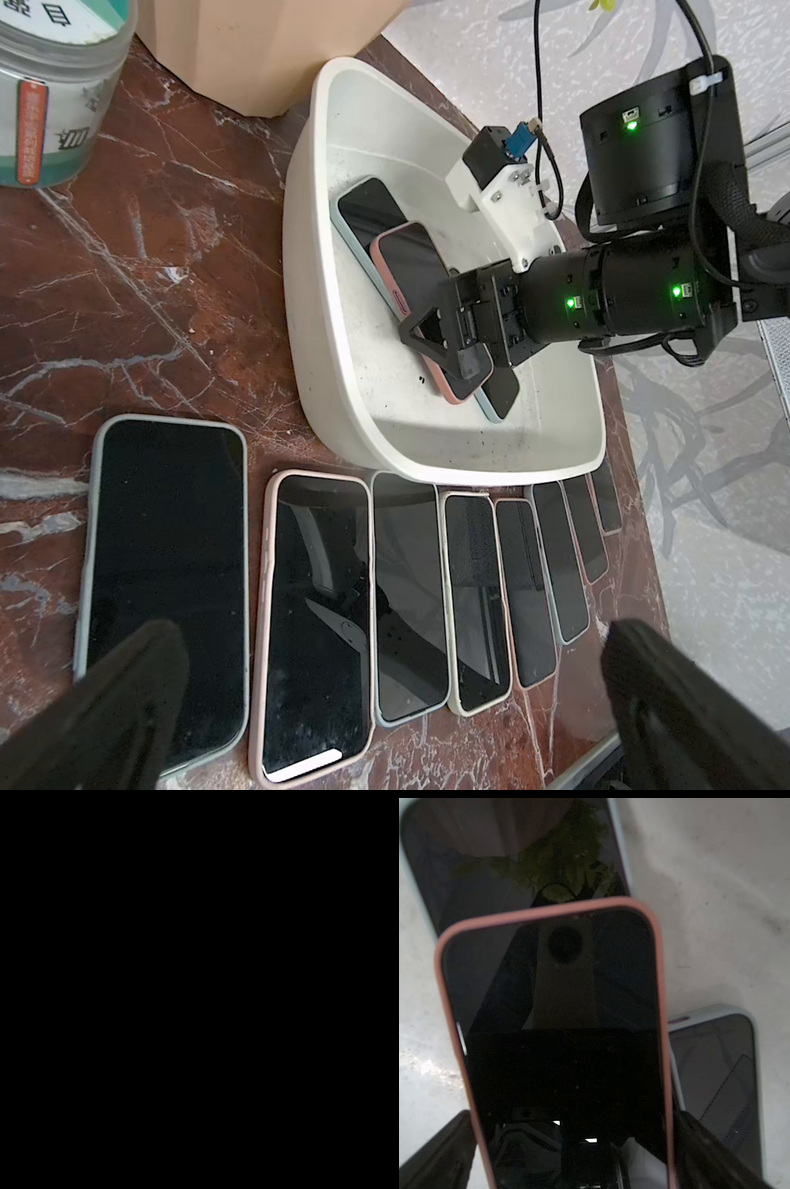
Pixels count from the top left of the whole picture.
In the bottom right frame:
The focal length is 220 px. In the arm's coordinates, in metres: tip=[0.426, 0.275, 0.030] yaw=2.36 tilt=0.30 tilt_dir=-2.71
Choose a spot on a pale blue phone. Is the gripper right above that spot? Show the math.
Pale blue phone: pixel (503, 844)
Spot straight below the gripper: (571, 1100)
Error right in the image ≈ -0.025 m
Error up in the image ≈ 0.099 m
Image right, in the arm's axes = (cos(yaw), sin(yaw)) = (cos(2.36), sin(2.36)) = (-0.710, 0.704)
Image up, in the arm's axes = (-sin(yaw), cos(yaw)) = (-0.704, -0.710)
Move = error right × image right + error up × image up = -0.025 × (-0.710, 0.704) + 0.099 × (-0.704, -0.710) = (-0.052, -0.088) m
New position = tip + move = (0.426, 0.275) + (-0.052, -0.088) = (0.374, 0.187) m
Length of the move = √((-0.052)² + (-0.088)²) = 0.102 m
Lined up (within 0.02 m)? 0.102 ≥ 0.02, so no
